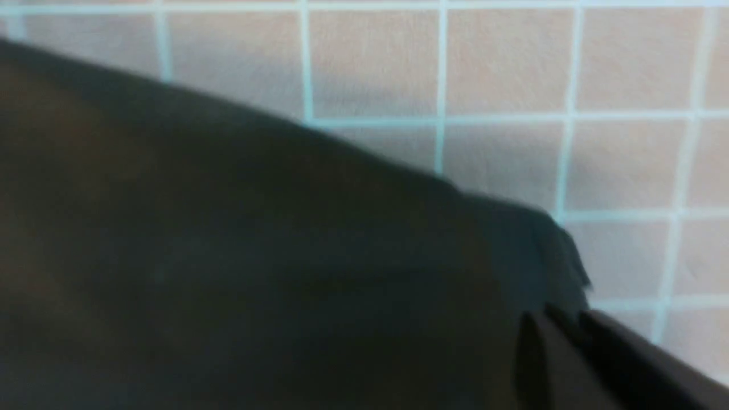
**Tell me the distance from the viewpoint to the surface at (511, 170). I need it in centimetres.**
About 17.7 cm

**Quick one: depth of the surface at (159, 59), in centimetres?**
About 15.9 cm

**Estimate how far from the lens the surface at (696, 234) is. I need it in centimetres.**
About 19.1 cm

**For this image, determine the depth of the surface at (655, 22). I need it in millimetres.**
About 168 mm

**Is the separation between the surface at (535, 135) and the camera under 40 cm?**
Yes

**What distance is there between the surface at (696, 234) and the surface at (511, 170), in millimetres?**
About 76 mm

